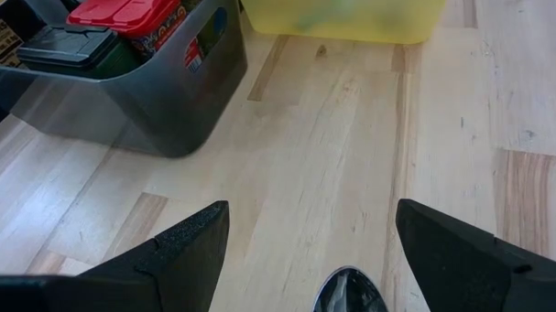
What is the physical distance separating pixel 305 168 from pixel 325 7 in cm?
14.6

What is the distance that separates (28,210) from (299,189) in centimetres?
19.4

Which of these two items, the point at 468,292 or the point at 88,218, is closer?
the point at 468,292

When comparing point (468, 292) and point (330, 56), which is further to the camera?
point (330, 56)

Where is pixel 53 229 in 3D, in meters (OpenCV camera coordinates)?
(-0.151, 0.049, 0.202)

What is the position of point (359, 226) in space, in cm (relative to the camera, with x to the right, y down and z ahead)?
(4.7, 4.0, 16.8)

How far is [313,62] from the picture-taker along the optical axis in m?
0.256

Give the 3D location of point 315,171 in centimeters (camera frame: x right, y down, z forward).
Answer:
(2.5, 1.0, 19.4)

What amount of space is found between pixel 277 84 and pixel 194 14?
8.7 centimetres

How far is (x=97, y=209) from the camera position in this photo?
20.5 cm

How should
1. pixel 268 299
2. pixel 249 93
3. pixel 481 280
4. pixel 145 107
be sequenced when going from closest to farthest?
1. pixel 481 280
2. pixel 268 299
3. pixel 145 107
4. pixel 249 93

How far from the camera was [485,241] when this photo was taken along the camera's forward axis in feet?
0.228

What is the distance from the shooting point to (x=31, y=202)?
0.715ft

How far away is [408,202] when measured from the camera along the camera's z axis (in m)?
0.100

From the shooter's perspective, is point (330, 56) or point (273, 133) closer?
point (273, 133)

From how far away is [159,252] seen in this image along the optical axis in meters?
0.067

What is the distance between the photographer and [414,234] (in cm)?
9.2

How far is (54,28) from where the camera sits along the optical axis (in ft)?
0.601

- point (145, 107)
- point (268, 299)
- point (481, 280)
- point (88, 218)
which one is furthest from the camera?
point (88, 218)

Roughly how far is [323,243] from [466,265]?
3.99 inches

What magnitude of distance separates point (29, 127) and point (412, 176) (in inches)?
12.51

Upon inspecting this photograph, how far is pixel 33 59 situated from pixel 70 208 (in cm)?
9.8

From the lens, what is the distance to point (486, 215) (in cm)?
15.9
